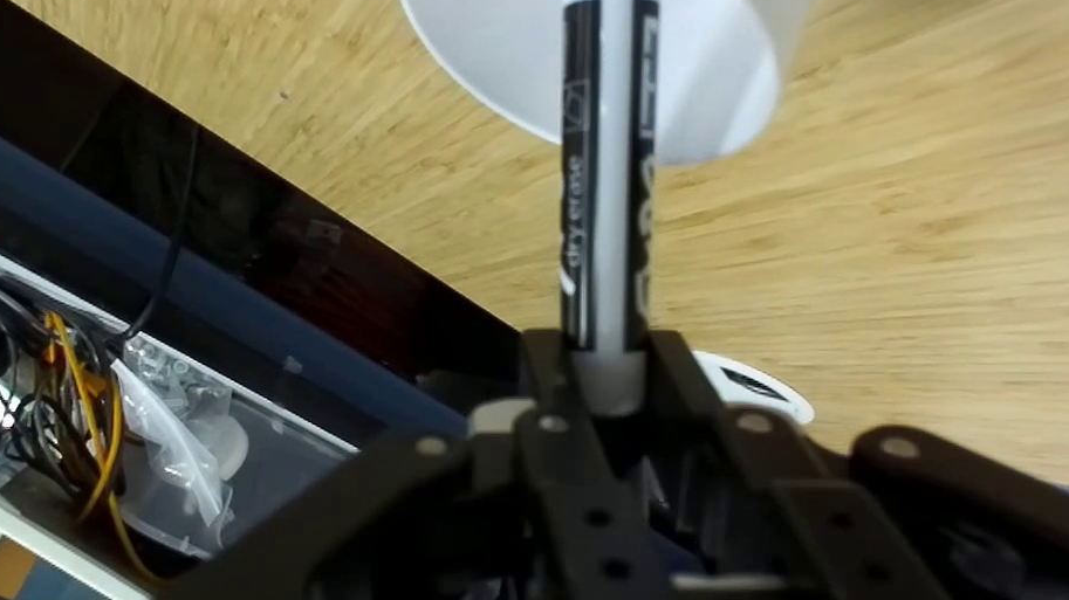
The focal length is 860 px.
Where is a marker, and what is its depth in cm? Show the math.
Location: (610, 165)
Endpoints: (564, 158), (654, 158)
Size in the image = 654 - 564 = 90 px
Physical size ≈ 1.6 cm
Distance from the camera = focal length · physical size / size in the image = 860 · 1.6 / 90 = 15.3 cm
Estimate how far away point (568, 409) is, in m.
0.133
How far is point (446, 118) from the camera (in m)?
0.388
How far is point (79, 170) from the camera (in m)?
1.044
